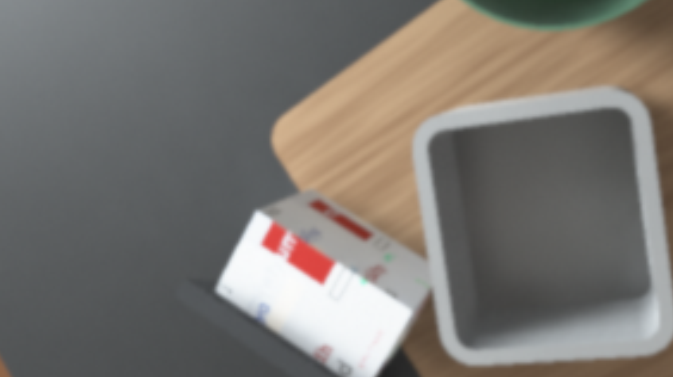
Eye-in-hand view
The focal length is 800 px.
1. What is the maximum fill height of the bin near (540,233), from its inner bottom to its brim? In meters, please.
0.048
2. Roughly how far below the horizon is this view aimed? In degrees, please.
69
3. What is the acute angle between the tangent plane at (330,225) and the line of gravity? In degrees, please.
0
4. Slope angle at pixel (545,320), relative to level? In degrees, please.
90
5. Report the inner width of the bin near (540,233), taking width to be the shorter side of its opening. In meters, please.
0.069
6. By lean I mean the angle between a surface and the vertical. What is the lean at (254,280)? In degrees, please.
90
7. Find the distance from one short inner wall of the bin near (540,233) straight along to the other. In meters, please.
0.079
